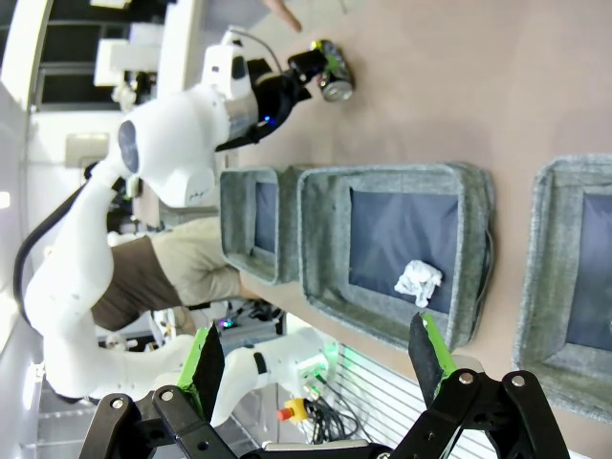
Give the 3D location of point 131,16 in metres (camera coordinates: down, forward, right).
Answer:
(-3.604, 4.436, -2.813)

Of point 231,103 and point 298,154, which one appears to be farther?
point 298,154

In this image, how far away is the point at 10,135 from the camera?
3.73 meters

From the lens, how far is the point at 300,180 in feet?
1.77

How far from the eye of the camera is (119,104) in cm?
501.4

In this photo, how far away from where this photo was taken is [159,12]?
15.029 ft

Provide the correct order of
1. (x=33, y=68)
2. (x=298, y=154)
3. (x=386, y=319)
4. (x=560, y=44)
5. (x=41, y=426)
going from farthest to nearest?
1. (x=33, y=68)
2. (x=41, y=426)
3. (x=298, y=154)
4. (x=386, y=319)
5. (x=560, y=44)

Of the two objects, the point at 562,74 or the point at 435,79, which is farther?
the point at 435,79

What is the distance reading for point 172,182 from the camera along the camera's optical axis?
0.42 metres

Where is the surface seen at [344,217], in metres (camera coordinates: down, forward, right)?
(-0.032, 0.577, 0.068)

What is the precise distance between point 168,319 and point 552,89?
2319mm

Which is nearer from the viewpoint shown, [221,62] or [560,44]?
[560,44]

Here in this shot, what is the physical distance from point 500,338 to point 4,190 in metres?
5.43

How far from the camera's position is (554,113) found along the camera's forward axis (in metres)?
0.29

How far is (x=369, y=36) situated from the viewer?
0.50 m

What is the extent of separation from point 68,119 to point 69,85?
58.0 centimetres

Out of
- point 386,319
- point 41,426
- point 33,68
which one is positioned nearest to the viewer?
point 386,319

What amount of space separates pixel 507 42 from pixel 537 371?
37.2 cm

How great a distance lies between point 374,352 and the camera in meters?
0.55

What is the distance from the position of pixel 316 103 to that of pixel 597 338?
59.2 cm

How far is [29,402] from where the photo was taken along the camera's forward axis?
2.86 m

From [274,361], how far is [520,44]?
818 millimetres

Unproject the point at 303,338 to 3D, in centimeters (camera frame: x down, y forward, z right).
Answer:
(27.3, 91.3, 0.1)
